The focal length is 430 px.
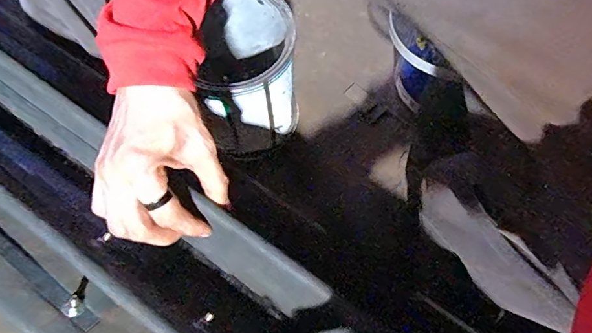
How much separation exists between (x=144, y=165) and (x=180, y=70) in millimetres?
74

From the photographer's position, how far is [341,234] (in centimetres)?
65.6

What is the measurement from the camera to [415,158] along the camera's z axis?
26.28 inches

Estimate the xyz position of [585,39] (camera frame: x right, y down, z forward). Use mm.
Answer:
(197, -87, 285)

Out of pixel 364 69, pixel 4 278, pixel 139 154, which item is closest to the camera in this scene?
pixel 139 154

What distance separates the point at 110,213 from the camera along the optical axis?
1.013 feet

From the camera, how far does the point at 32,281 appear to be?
0.358 metres

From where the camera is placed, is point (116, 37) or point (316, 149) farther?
point (316, 149)

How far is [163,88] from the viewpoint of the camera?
0.297 metres

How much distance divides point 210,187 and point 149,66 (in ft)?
0.309

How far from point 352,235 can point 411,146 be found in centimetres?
16.9

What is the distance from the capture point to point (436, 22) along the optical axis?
34.1 centimetres

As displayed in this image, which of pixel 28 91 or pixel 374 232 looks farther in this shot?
pixel 374 232

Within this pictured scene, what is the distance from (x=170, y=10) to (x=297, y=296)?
0.220 m

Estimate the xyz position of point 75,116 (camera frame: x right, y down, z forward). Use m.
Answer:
(-0.182, -0.041, 0.361)

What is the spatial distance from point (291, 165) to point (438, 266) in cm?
26.9

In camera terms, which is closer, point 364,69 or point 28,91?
point 28,91

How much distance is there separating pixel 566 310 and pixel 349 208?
366 mm

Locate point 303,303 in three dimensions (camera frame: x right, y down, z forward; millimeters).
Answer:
(5, 101, 311)

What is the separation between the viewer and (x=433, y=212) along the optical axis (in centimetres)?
51.0

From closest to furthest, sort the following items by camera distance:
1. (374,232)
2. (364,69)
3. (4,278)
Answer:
1. (4,278)
2. (374,232)
3. (364,69)

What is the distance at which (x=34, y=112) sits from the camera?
1.228 ft

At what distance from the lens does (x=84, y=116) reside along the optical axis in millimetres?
360
